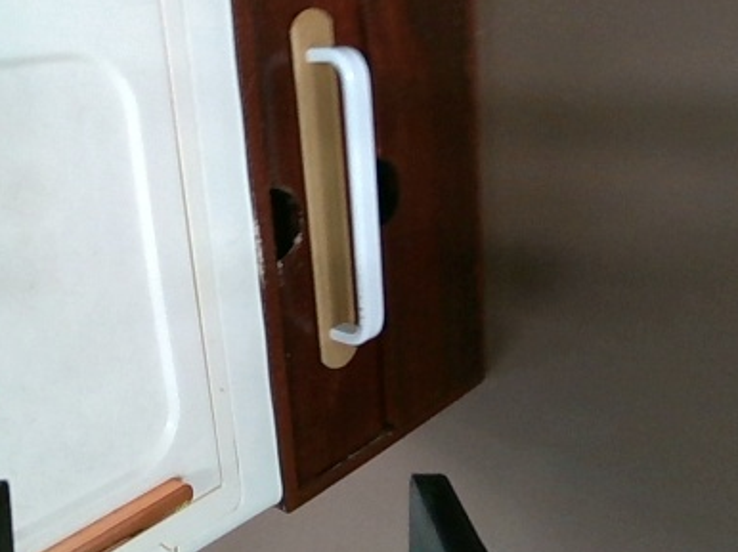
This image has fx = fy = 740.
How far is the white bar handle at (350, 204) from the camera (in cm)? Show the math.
Physical size ≈ 16.9 cm
Edge pixels: (336, 46), (363, 343)
Size in the image = √((363 − 336)² + (343 − 46)²) = 298 px
Depth = focal length × physical size ÷ size in the image = 740 × 16.9 ÷ 298 = 42.0 cm
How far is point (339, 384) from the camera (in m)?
0.460
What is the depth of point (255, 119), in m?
0.384
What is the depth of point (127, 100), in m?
0.337
